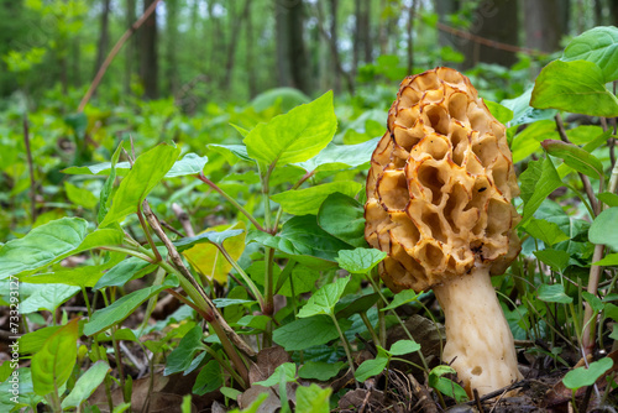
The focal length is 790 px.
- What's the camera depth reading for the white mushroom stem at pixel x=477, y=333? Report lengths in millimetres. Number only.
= 291
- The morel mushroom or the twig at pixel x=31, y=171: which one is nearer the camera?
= morel mushroom
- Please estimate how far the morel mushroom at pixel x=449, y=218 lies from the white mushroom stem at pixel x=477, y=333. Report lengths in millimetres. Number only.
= 44
